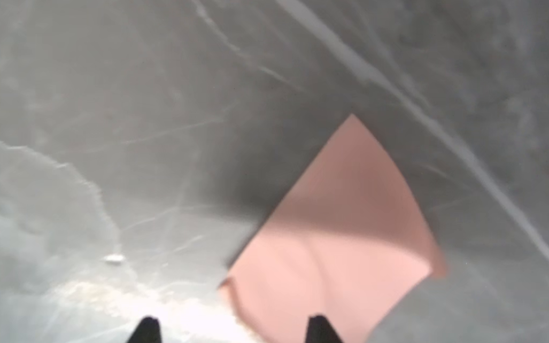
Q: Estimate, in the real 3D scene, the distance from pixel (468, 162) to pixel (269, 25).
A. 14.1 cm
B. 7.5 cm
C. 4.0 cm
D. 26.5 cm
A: B
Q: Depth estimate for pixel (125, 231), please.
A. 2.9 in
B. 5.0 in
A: B
